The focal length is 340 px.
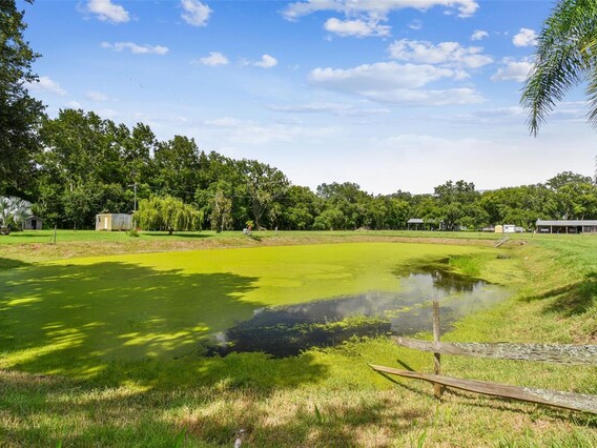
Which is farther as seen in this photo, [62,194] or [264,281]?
[62,194]

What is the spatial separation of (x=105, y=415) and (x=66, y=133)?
56607mm

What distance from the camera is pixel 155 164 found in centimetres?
5264

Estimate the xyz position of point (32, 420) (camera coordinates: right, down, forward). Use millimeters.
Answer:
(-2500, 1838, 3137)

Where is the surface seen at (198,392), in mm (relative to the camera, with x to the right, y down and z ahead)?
(-1391, 2333, 4670)

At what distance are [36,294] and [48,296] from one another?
52 centimetres

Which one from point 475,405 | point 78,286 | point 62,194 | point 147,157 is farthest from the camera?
point 147,157

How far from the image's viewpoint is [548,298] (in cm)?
1021

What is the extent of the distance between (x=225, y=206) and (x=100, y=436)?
39882mm

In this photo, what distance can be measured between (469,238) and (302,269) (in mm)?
31955

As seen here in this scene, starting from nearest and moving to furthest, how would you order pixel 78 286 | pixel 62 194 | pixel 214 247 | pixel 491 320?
pixel 491 320 < pixel 78 286 < pixel 214 247 < pixel 62 194

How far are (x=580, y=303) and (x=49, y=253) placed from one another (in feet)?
75.4

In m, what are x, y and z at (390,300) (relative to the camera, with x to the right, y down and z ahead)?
(3.04, 2.52, 11.31)

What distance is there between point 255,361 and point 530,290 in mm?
11140

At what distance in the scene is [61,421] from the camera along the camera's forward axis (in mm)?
3209

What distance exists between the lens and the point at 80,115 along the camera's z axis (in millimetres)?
50691

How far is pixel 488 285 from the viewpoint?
1429cm

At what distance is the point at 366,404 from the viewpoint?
4.27m

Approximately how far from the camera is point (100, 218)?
36.4m

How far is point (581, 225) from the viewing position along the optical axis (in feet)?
207

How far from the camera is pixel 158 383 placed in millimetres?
5132

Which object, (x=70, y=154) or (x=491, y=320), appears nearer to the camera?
(x=491, y=320)
